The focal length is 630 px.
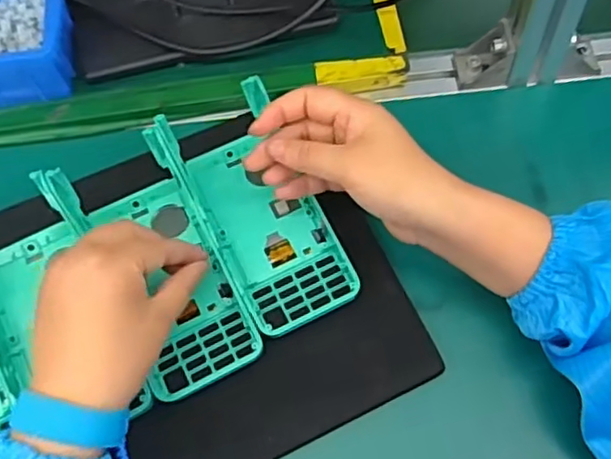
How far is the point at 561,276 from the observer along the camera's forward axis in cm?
34.7

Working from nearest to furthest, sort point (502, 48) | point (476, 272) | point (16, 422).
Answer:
point (16, 422), point (476, 272), point (502, 48)

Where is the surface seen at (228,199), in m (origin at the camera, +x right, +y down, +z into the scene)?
(-0.052, -0.020, 0.462)

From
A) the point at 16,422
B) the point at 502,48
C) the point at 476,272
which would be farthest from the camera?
the point at 502,48

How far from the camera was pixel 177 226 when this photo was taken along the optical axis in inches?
18.24

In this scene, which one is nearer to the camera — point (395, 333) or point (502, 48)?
point (395, 333)

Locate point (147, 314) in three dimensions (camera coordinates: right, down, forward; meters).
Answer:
(-0.085, 0.048, 0.354)

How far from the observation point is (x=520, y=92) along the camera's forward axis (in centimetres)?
51.1

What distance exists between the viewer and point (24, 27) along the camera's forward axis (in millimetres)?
513

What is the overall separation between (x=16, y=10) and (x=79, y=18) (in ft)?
0.146

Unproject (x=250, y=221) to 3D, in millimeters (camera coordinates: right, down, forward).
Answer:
(-36, -4, 454)

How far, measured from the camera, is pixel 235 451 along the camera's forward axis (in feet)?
1.307

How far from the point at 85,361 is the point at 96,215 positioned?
15.1cm

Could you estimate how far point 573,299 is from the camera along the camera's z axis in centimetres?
34.3

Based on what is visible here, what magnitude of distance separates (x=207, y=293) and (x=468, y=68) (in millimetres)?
276

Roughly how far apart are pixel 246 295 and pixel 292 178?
0.273 feet

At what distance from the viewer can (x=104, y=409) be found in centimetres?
34.0

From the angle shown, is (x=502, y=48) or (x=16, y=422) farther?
(x=502, y=48)

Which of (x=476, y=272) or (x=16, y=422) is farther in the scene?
(x=476, y=272)

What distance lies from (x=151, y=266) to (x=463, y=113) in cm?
28.0

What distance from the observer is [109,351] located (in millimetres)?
342

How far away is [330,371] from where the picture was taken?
1.335ft

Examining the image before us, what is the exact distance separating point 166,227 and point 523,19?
30.0 centimetres
